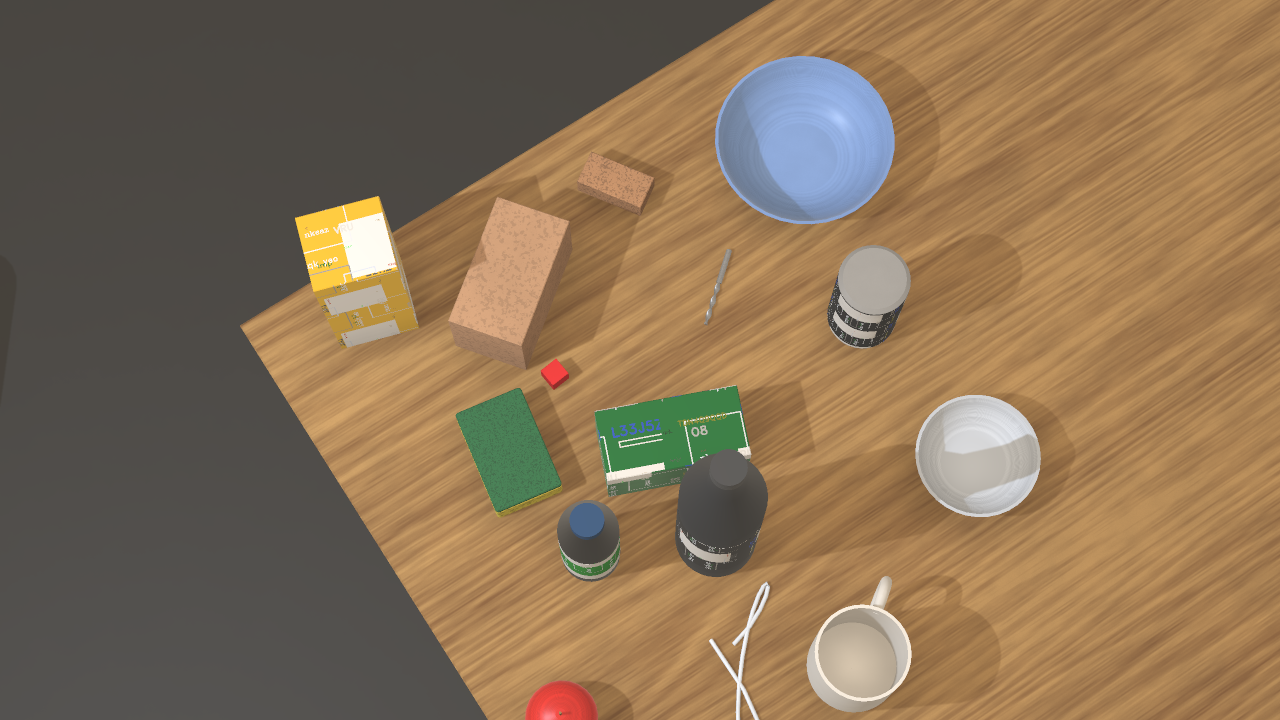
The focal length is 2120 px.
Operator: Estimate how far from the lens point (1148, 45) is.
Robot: Approx. 2.11 metres
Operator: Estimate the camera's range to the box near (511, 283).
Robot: Approx. 1.95 metres
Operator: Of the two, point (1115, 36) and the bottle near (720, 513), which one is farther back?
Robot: Point (1115, 36)
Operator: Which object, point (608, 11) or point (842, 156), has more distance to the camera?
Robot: Point (608, 11)
